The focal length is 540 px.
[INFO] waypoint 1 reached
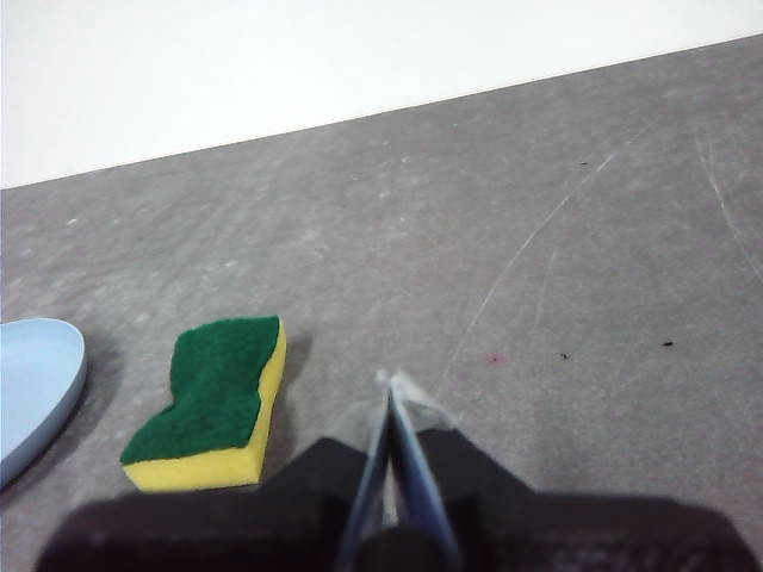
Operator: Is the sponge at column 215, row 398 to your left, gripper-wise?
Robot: Yes
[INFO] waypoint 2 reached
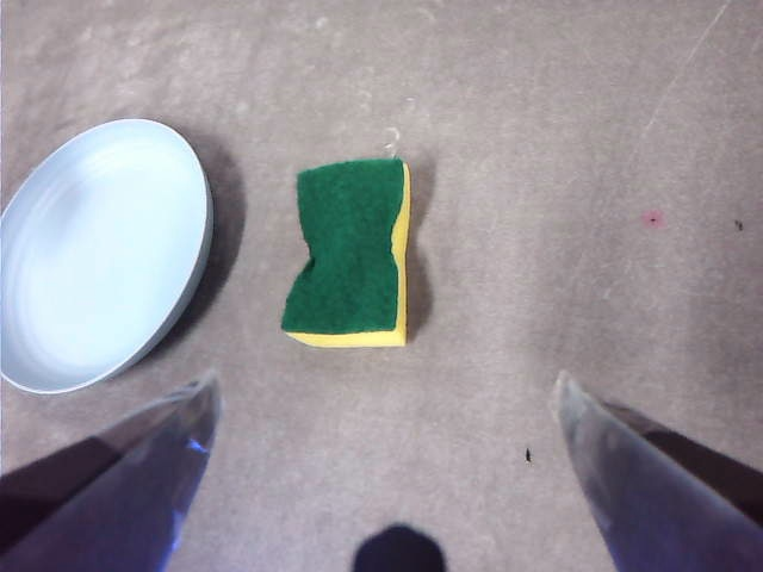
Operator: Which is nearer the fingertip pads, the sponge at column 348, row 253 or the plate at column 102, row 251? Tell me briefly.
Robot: Go with the sponge.
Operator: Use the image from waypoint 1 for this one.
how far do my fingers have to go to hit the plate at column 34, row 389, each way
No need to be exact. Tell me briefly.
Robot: Move the gripper 24 centimeters left, 13 centimeters down and 20 centimeters forward.
